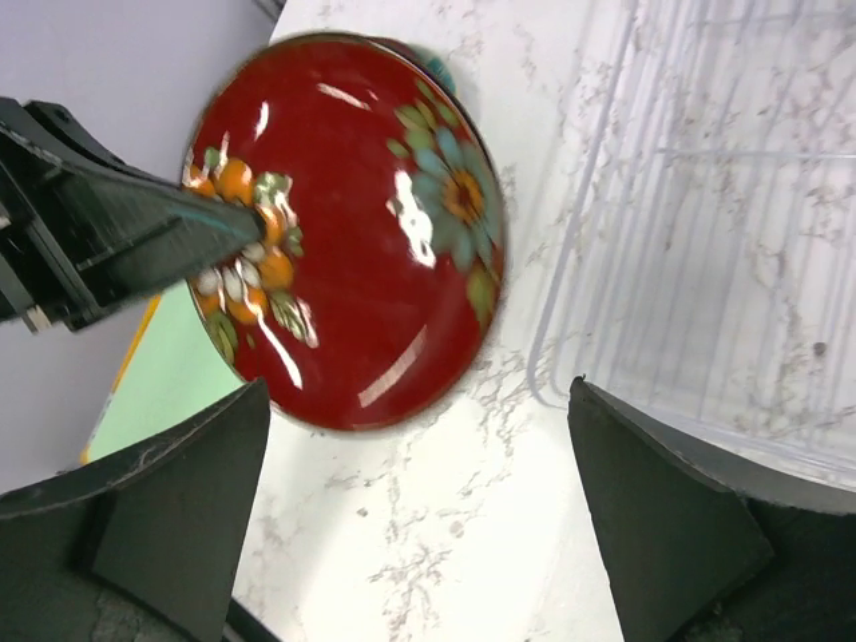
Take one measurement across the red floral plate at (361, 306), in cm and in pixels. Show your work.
Actual size ≈ 15.6 cm
Edge pixels: (332, 34), (358, 429)
Size in the image = √((358 − 332)² + (429 − 34)²) = 396 px
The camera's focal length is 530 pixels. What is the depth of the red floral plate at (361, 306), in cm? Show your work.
Depth = focal length × actual size / size in the image = 530 × 15.6 / 396 = 20.9 cm
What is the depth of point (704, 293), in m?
0.38
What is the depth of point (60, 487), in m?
0.08
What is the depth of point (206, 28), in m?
0.71
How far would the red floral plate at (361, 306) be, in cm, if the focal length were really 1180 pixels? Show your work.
Depth = focal length × actual size / size in the image = 1180 × 15.6 / 396 = 46.5 cm
